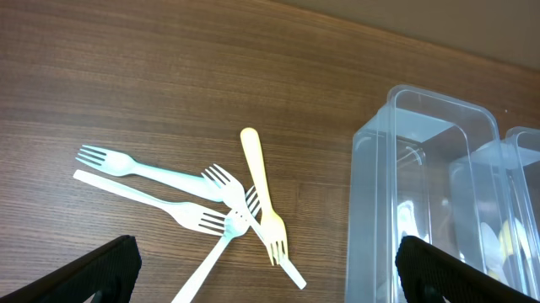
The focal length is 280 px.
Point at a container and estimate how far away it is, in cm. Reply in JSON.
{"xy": [430, 188], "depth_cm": 37.0}
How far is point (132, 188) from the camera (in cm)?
29.0
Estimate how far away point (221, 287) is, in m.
0.278
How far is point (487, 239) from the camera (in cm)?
30.2
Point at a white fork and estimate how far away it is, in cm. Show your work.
Position in the image: (196, 217)
Opposite edges: (73, 176), (223, 226)
Size in the image = sqrt((223 - 73)^2 + (226 - 176)^2) = 158 px
True size ≈ 16.4 cm
Distance = focal length * true size / size in the image = 280 * 16.4 / 158 = 29.1 cm
